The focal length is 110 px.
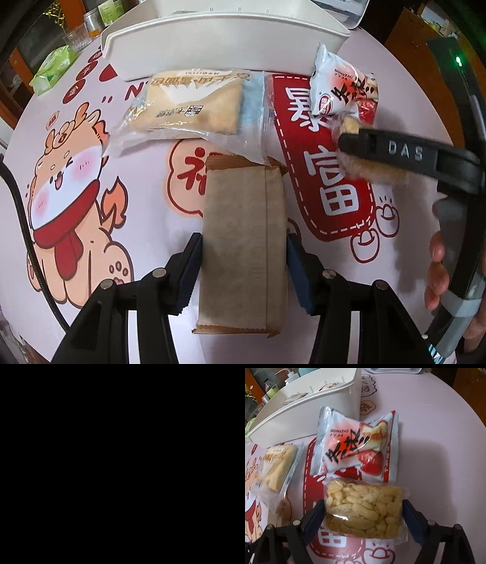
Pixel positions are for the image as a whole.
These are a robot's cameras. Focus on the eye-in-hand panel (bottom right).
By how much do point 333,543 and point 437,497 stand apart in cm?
15.6

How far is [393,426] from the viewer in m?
0.129

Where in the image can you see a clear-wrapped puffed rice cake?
[365, 511]

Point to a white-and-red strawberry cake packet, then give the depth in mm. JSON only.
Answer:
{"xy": [356, 449], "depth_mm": 109}

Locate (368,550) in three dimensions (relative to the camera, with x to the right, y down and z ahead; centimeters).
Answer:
(0.4, 10.5, 10.3)

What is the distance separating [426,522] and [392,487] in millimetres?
49

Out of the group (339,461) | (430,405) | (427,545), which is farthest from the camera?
(430,405)

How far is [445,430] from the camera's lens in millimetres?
159

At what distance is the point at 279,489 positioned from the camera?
0.435 feet

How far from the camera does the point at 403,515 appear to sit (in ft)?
0.304

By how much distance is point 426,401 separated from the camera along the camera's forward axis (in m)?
0.201

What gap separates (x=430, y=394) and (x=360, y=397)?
208mm

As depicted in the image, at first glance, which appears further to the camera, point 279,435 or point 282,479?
point 279,435

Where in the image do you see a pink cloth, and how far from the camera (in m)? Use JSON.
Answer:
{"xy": [441, 438], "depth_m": 0.153}

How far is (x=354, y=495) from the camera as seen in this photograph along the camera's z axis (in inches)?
3.90

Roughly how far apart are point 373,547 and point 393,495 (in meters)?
0.074

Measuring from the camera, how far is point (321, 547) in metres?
0.107

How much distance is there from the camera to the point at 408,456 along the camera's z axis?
0.147 meters

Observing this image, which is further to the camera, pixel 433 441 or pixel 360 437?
pixel 433 441

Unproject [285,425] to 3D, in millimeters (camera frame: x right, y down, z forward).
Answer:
(-146, -77, 143)
